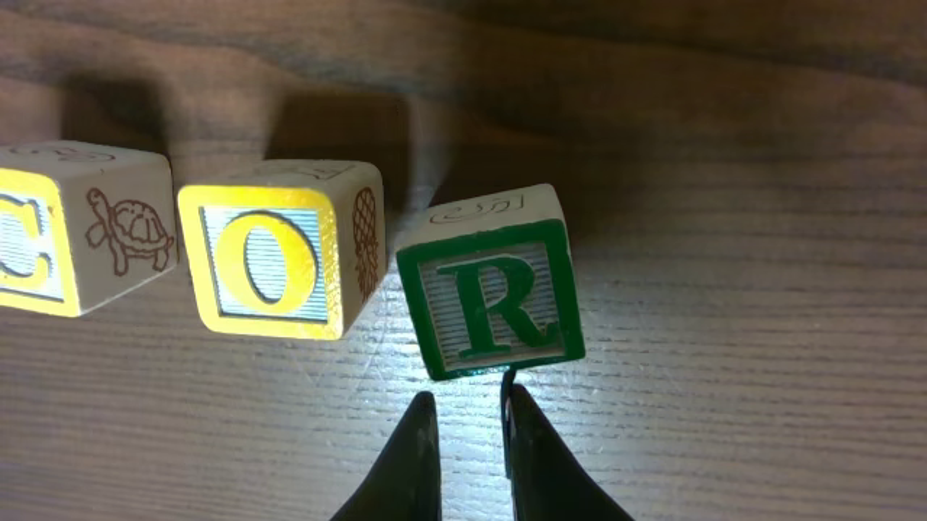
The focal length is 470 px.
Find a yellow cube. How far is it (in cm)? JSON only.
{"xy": [284, 230], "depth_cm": 8.4}
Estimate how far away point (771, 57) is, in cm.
9.1
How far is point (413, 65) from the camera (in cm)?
10.0
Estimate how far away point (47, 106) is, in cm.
11.4
